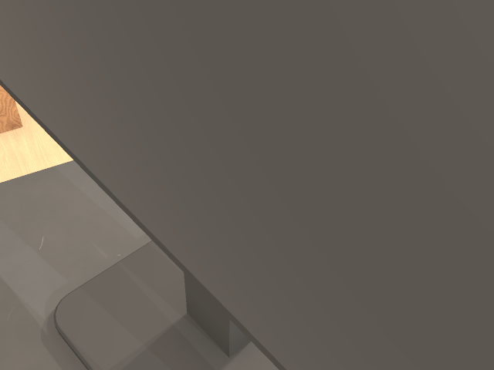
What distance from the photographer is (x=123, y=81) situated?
44.1cm

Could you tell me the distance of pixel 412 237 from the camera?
0.29 metres

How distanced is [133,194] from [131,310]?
125mm

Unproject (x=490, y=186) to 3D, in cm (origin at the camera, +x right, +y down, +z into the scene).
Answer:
(8.3, 0.1, 24.5)

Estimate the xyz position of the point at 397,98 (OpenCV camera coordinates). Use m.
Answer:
(0.054, -0.031, 0.259)

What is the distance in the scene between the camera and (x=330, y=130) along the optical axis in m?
0.30

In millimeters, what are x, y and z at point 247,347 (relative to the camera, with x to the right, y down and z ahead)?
(0, 132, 585)

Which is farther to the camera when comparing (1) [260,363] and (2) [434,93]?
(1) [260,363]

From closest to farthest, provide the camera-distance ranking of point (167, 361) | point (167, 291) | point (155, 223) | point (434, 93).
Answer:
point (434, 93) → point (155, 223) → point (167, 361) → point (167, 291)

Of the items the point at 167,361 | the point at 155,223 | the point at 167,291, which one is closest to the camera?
the point at 155,223

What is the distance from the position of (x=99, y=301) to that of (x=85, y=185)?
0.14 m

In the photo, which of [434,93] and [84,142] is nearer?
[434,93]

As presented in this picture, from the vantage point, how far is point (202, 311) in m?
0.57

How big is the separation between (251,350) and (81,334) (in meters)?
0.14

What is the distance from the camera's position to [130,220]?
683 millimetres

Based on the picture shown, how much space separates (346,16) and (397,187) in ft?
0.23

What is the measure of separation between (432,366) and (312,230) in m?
0.08

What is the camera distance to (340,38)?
0.876 ft

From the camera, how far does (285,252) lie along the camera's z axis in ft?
1.27

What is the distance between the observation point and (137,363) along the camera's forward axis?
57.4 cm

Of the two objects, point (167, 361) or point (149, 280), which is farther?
point (149, 280)

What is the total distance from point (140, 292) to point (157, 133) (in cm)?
21.9

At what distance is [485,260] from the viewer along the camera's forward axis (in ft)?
0.87
